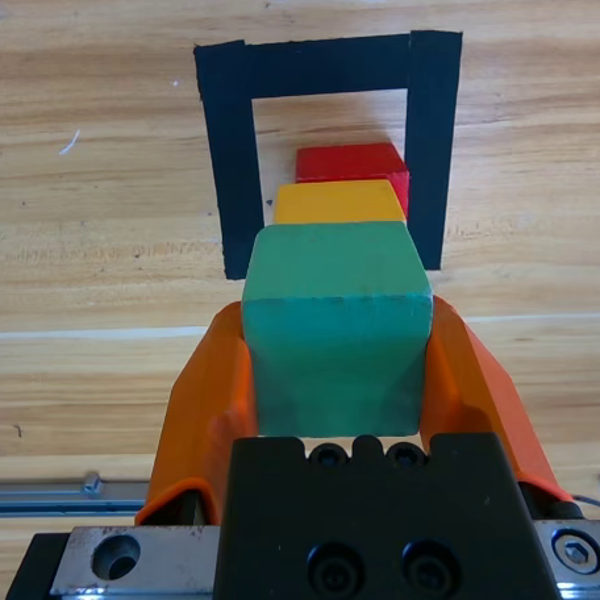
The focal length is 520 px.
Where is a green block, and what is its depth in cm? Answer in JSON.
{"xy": [337, 296], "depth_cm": 11.0}
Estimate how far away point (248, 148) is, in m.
0.218
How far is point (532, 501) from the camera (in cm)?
8.4
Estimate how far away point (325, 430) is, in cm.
12.4
